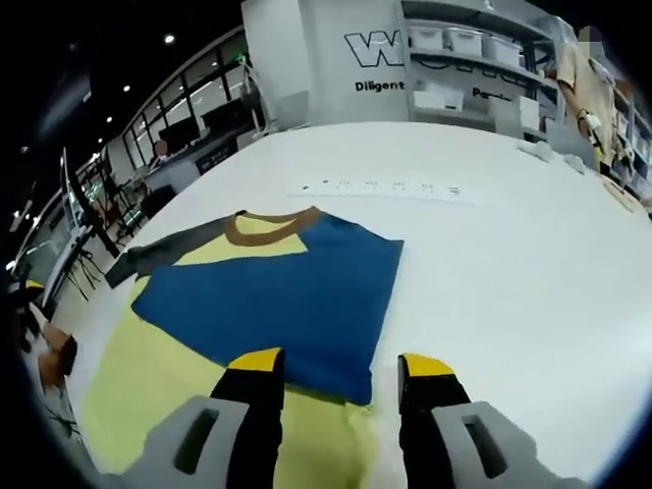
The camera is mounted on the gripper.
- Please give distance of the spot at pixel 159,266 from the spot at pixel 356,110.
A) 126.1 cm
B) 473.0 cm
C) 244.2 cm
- C) 244.2 cm
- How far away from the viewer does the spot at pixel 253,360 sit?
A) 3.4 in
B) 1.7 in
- A) 3.4 in
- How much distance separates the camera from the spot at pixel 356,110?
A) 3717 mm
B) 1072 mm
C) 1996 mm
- C) 1996 mm
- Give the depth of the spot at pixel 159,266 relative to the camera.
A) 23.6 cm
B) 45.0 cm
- A) 23.6 cm
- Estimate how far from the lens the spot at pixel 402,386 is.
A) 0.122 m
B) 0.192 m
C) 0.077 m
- C) 0.077 m
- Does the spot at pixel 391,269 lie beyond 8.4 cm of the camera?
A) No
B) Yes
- B) Yes
